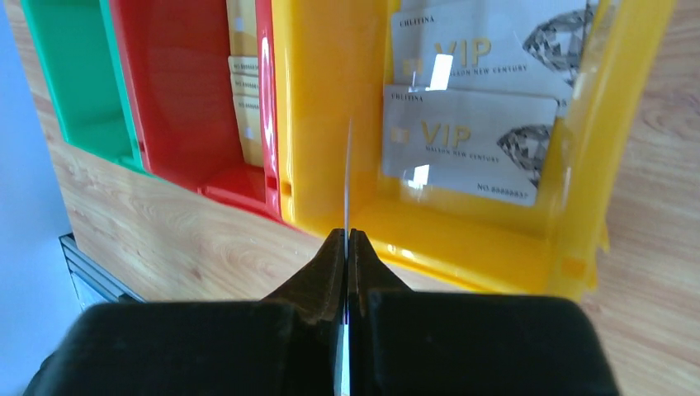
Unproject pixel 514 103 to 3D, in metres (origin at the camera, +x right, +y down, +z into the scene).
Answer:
(0.079, -0.043, 0.165)

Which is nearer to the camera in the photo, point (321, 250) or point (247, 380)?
point (247, 380)

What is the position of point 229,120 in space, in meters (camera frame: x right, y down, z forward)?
(-0.087, -0.057, 0.263)

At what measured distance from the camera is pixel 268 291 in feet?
1.10

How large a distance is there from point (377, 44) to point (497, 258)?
0.12m

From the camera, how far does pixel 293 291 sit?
8.2 cm

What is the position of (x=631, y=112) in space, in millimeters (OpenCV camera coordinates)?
(70, -20, 86)

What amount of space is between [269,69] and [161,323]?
5.06 inches

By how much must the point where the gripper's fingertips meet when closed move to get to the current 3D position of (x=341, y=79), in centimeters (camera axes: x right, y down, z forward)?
(0.4, -7.2, 1.5)

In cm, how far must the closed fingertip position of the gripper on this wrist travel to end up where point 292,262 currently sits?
16.2

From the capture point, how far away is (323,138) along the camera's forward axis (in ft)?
0.54

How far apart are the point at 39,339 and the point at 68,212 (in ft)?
0.93

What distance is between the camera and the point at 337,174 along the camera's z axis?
0.18m

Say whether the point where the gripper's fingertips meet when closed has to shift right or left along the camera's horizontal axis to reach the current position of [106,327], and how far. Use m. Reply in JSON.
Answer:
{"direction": "left", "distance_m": 0.017}

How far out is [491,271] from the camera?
0.16 m

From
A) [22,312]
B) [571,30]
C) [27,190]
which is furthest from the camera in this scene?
[22,312]

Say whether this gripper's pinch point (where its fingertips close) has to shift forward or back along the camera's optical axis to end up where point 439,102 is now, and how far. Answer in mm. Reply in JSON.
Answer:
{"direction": "forward", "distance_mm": 34}

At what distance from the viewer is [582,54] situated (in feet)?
0.48

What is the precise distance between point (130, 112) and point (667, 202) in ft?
0.94

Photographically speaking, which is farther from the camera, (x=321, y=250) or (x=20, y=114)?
(x=20, y=114)

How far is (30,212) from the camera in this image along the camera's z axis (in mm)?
584

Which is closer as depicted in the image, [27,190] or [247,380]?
[247,380]

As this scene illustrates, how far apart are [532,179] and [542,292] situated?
0.06 meters

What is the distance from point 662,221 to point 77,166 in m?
0.62

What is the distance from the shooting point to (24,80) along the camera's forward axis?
519 mm

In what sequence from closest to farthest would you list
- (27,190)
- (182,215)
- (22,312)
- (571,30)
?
(571,30) < (182,215) < (27,190) < (22,312)

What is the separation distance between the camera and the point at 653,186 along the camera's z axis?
151 millimetres
